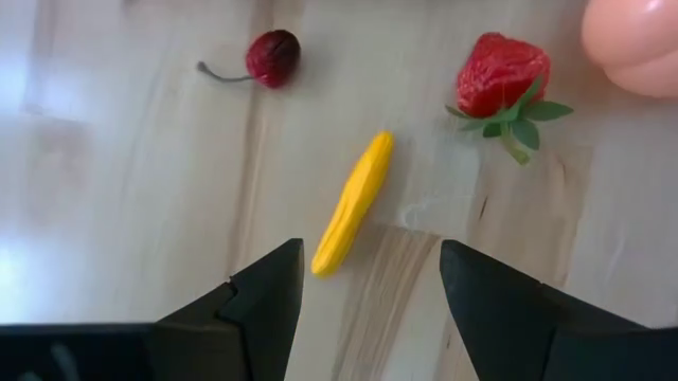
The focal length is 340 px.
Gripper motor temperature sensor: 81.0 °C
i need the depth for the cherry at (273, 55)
Approximately 137 millimeters
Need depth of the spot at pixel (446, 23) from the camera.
Approximately 144 millimeters
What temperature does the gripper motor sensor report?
81.0 °C
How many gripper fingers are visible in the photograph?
Two gripper fingers are visible.
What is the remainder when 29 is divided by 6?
The remainder is 5.
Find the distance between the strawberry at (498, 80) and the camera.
Approximately 119 millimeters
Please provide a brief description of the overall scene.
The photograph looks down on a wood-grain surface holding an elongated yellow object, a dark red cherry and a red strawberry with green leaves. A rounded, peach-coloured object is partly visible in the upper right corner. Two black gripper fingers extend into view from the bottom edge.
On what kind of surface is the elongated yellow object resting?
The elongated yellow object is resting on a surface with a wood-grain appearance.
